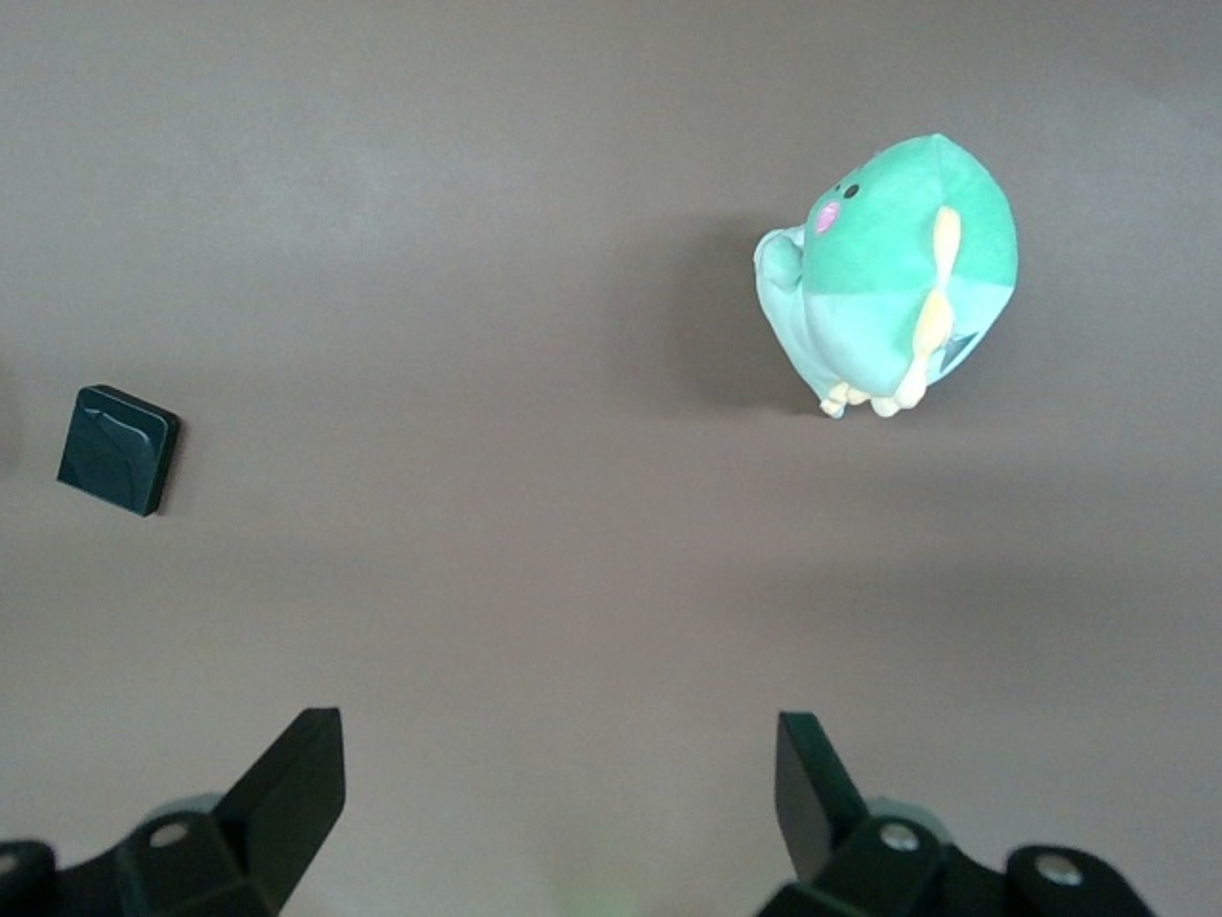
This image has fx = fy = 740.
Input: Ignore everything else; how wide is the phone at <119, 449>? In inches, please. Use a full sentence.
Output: The physical width of the phone at <119, 449> comes out to 3.0 in.
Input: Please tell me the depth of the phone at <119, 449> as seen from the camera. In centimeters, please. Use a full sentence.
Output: The distance between the lens and the phone at <119, 449> is 55.7 cm.
